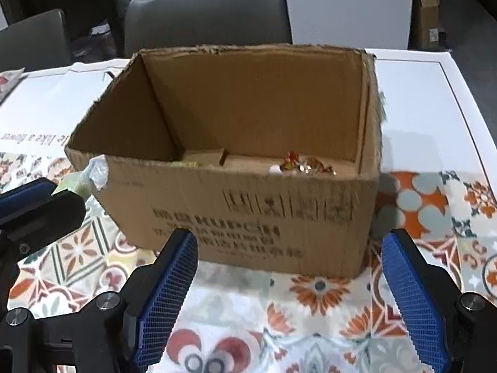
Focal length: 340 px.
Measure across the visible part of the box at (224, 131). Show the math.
True size ≈ 19.7 cm
Edge pixels: (214, 260), (231, 47)
Size in the image = √((231 - 214)² + (260 - 47)²) = 214 px
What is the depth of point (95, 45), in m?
2.046
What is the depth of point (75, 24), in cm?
200.5
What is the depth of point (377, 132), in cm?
21.2
